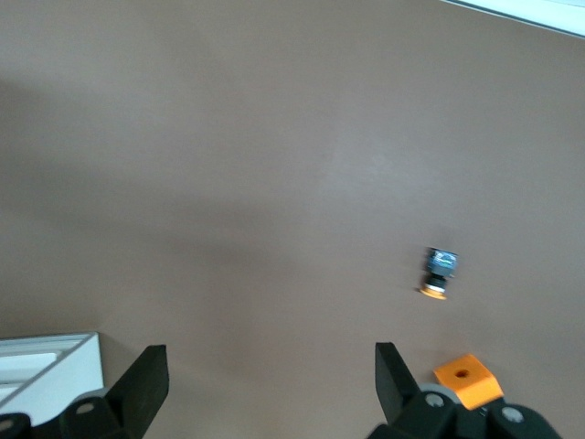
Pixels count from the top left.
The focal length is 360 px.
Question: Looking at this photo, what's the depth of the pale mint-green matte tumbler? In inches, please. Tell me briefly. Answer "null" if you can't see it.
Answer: null

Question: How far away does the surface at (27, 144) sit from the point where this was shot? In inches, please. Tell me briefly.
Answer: The camera is separated from the surface at (27, 144) by 22.5 in.

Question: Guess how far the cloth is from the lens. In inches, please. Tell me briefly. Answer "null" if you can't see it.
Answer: null

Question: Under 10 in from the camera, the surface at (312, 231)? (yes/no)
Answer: no

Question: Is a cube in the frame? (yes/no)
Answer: yes

